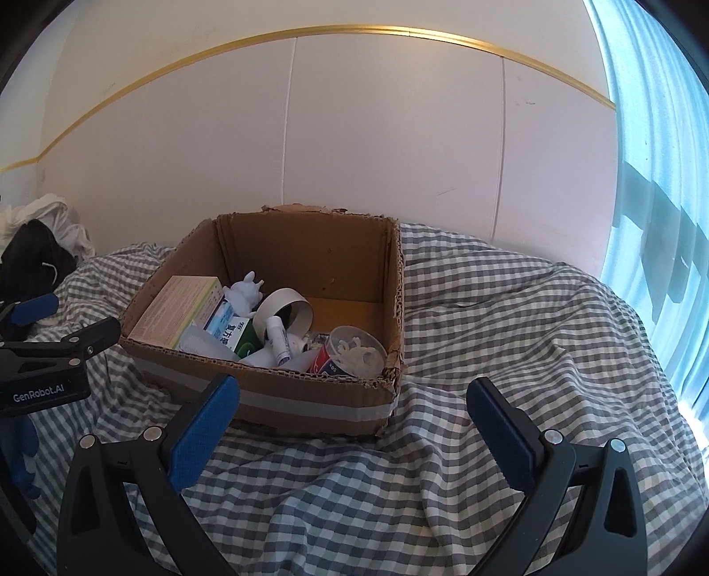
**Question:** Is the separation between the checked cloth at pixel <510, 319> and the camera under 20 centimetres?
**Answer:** No

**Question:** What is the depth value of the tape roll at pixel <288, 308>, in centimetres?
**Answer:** Close to 34.4 centimetres.

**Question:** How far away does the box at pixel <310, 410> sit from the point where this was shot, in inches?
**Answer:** It's roughly 8.1 inches from the lens.

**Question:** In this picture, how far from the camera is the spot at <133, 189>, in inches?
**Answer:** 18.8 inches.

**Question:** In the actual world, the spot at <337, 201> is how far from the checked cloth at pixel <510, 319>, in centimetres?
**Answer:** Somewhere around 34.3 centimetres.

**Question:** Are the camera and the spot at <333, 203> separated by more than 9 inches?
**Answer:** Yes

